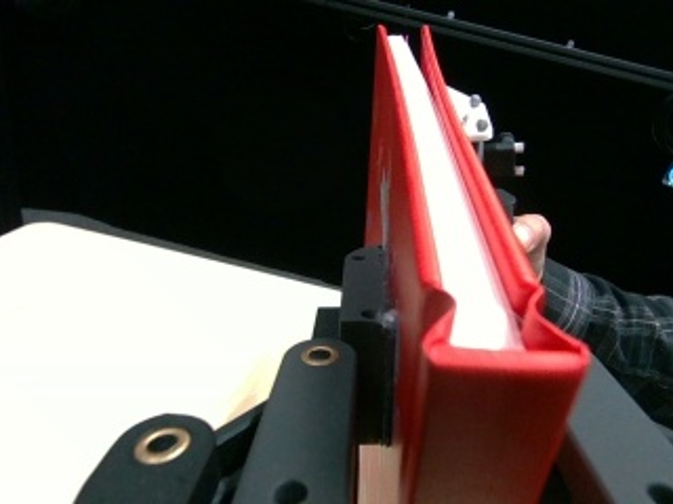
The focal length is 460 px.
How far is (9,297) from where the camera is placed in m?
0.475

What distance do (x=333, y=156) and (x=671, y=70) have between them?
0.913 m

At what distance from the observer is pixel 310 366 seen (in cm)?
7.2

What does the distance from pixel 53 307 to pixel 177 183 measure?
3.522 feet

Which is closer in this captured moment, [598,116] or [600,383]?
[600,383]

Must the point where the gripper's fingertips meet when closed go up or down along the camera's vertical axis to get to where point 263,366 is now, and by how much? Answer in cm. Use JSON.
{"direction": "down", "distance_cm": 10.3}

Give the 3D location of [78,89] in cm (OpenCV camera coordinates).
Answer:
(-77.6, -49.4, 144.0)

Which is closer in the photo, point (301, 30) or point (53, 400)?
point (53, 400)

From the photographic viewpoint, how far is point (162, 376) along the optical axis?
41.2 centimetres

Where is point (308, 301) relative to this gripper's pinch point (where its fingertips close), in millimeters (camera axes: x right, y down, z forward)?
(-52, 53, 447)

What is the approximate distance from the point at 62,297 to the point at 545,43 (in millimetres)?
1152

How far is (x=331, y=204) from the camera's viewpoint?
4.614 ft

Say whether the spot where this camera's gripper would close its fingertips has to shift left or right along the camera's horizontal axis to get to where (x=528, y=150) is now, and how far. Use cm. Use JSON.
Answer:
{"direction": "right", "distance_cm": 51.3}

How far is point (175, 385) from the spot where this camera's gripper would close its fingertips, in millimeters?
350

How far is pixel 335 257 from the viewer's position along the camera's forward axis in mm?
1469

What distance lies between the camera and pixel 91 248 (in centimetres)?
58.3

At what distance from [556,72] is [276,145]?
79.5cm

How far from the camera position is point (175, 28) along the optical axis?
4.316 feet

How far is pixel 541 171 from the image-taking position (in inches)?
48.42

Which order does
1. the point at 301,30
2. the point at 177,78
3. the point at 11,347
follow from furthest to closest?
1. the point at 177,78
2. the point at 301,30
3. the point at 11,347

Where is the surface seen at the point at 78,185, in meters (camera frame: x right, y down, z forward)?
(-0.845, -0.219, 1.570)

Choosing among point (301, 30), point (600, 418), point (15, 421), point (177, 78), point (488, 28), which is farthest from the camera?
point (177, 78)

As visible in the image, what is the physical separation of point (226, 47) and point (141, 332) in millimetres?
1073

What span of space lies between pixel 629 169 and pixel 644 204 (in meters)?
0.114

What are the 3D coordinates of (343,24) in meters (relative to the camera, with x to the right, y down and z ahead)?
(0.022, -0.607, 1.213)

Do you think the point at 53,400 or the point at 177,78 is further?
the point at 177,78

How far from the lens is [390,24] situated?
1162 millimetres
